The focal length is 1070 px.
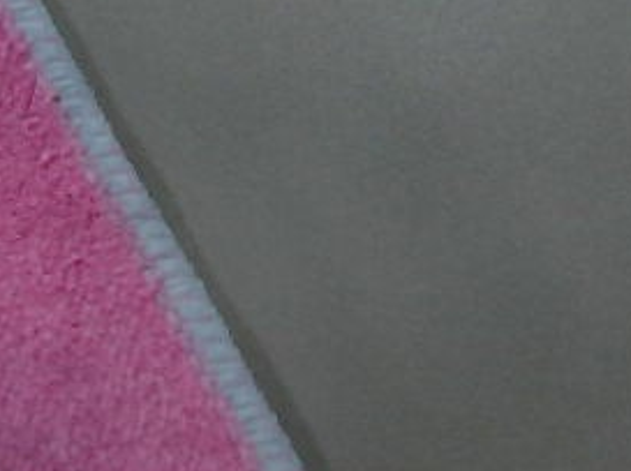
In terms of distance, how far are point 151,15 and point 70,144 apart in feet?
0.087

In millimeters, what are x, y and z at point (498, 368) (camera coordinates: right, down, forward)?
(28, 20, 164)

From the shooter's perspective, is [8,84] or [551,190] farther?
[8,84]

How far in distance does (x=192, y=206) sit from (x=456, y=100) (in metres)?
0.047

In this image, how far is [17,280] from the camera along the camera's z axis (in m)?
0.181

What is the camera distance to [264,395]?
17.2 centimetres

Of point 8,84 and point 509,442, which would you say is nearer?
point 509,442

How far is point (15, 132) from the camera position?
0.185m

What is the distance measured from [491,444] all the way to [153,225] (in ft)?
0.213

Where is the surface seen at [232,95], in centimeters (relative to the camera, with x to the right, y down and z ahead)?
(-1.4, -2.4, 18.0)

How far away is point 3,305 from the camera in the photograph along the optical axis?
0.593 feet

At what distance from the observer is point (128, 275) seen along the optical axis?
177mm

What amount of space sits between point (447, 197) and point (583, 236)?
2.2cm

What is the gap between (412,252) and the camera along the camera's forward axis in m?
0.169

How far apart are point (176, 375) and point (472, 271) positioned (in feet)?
0.165

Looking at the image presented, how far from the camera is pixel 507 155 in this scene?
0.167 meters

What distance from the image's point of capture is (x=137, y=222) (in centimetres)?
17.8

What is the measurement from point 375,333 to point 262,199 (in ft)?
0.095

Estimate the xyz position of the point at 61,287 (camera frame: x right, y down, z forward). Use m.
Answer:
(-0.042, 0.009, 0.179)

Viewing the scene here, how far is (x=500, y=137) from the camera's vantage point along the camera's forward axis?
6.61 inches
